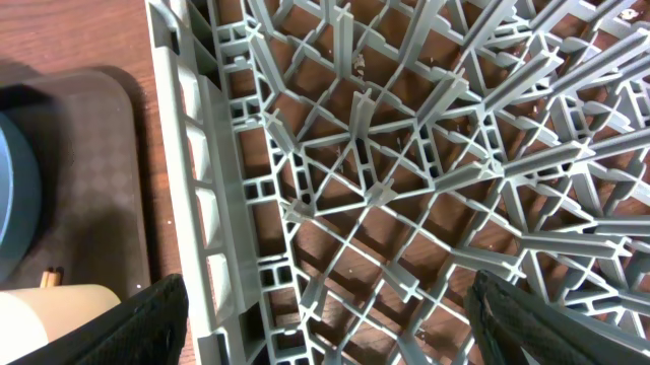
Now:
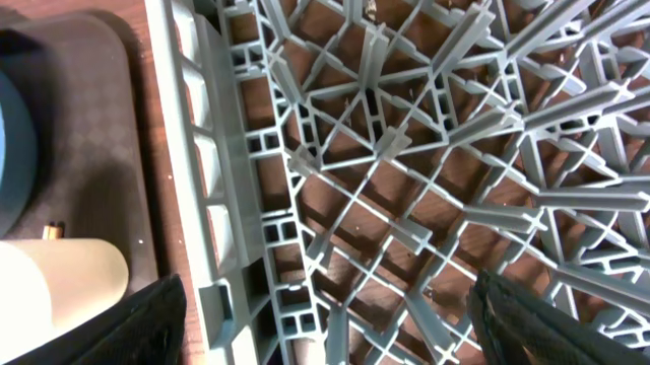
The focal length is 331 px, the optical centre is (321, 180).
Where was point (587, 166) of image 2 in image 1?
[565, 210]
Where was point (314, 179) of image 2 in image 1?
[308, 224]
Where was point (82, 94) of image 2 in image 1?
[88, 143]
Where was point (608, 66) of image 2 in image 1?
[577, 118]
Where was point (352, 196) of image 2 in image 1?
[345, 241]
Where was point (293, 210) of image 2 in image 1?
[288, 255]
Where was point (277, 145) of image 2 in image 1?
[273, 192]
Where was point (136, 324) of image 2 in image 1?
on the gripper
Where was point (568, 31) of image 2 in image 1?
[538, 87]
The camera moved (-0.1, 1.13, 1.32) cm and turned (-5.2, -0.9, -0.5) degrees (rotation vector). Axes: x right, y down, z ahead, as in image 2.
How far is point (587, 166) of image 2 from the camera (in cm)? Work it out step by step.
In image 1: (565, 210)
Lens distortion: small
Without the rotation = (565, 210) rotated by (5.2, 0.9, 0.5) degrees = (572, 182)
Disparity in y = 182 - 166 = 16 px
Pixels from centre = 182 - 180 = 2 px
Depth = (focal length · move down - pixels from centre · move ahead) / disparity = (331 · 1.13 - 2 · 1.32) / 16 = (374.03 - 2.64) / 16 = 371.39 / 16 = 23.2 cm
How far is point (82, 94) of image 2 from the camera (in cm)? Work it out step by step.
In image 1: (88, 143)
Lens distortion: small
Without the rotation = (88, 143) rotated by (5.2, 0.9, 0.5) degrees = (93, 111)
Disparity in y = 111 - 94 = 17 px
Pixels from centre = 111 - 180 = -69 px
Depth = (focal length · move down - pixels from centre · move ahead) / disparity = (331 · 1.13 - (-69) · 1.32) / 17 = (374.03 - (-91.08)) / 17 = 465.11 / 17 = 27.4 cm
